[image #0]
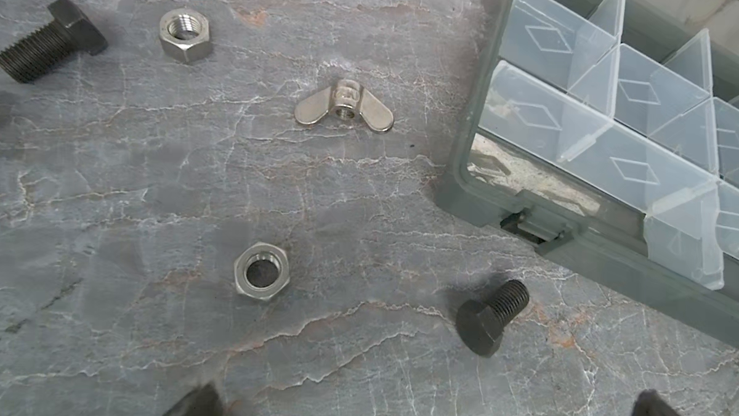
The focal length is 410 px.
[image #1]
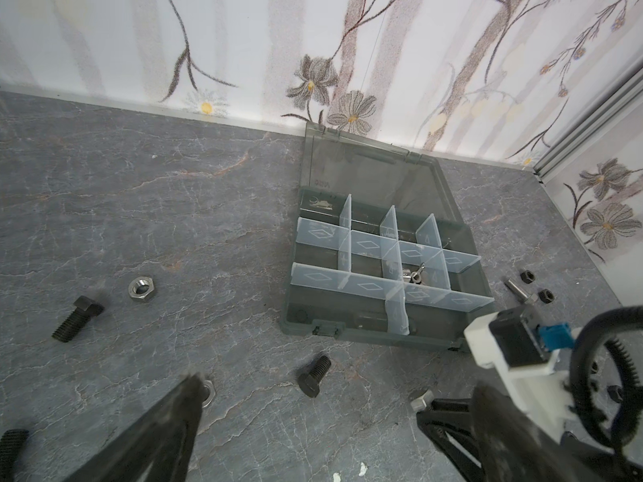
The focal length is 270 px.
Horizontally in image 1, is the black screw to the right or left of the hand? left
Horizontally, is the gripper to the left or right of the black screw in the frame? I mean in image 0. left
